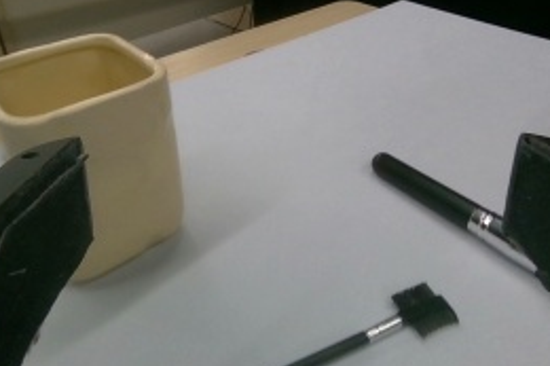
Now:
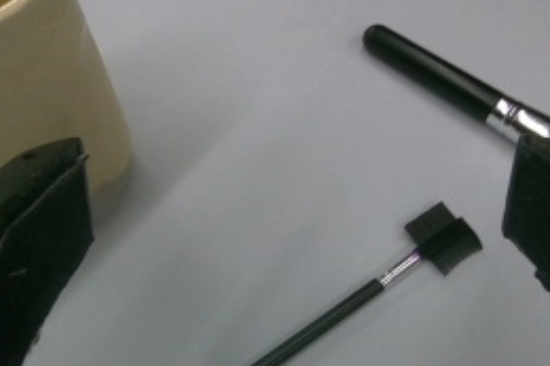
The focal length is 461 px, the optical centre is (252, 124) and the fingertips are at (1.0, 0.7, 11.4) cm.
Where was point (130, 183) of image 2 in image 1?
[176, 245]
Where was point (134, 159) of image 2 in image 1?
[182, 228]
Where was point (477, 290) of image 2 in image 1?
[451, 356]
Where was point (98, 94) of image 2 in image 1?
[168, 161]
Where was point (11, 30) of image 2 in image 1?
[130, 100]
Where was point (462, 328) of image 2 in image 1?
out of view
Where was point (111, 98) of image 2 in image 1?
[175, 168]
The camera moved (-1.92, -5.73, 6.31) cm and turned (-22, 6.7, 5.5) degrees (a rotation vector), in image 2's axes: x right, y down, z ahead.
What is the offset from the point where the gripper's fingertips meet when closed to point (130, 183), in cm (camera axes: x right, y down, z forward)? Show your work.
In image 1: (176, 245)
Lens distortion: small
Corrected for the turn = (176, 245) rotated by (22, -6.7, -5.5) degrees = (125, 75)
Shift in y = 75 - 183 = -108 px
Pixels from centre = 75 - 124 = -49 px
Depth = (focal length * move down - pixels from centre * move ahead) / shift = (461 * (-5.73) - (-49) * 6.31) / (-108) = (-2641.53 - (-309.19)) / (-108) = -2332.34 / (-108) = 21.6 cm
Right of the camera = (x - centre x) * depth / focal length = (130 - 252) * 21.6 / 461 = -5.7 cm
Down from the camera = (y - centre y) * depth / focal length = (183 - 124) * 21.6 / 461 = 2.8 cm
Offset = (right, down, depth) - fingertips = (-5.7, 2.8, 21.6) - (1.0, 0.7, 11.4) = (-6.7, 2.1, 10.2) cm
Between the fingers? no
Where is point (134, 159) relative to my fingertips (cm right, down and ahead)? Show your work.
In image 1: (182, 228)
Lens distortion: small
Corrected for the turn = (182, 228) rotated by (22, -6.7, -5.5) degrees = (128, 58)
Shift in y = 58 - 159 = -101 px
Pixels from centre = 58 - 124 = -66 px
Depth = (focal length * move down - pixels from centre * move ahead) / shift = (461 * (-5.73) - (-66) * 6.31) / (-101) = (-2641.53 - (-416.46)) / (-101) = -2225.07 / (-101) = 22.0 cm
Right of the camera = (x - centre x) * depth / focal length = (134 - 252) * 22.0 / 461 = -5.6 cm
Down from the camera = (y - centre y) * depth / focal length = (159 - 124) * 22.0 / 461 = 1.7 cm
Offset = (right, down, depth) - fingertips = (-5.6, 1.7, 22.0) - (1.0, 0.7, 11.4) = (-6.6, 1.0, 10.6) cm
Between the fingers? no
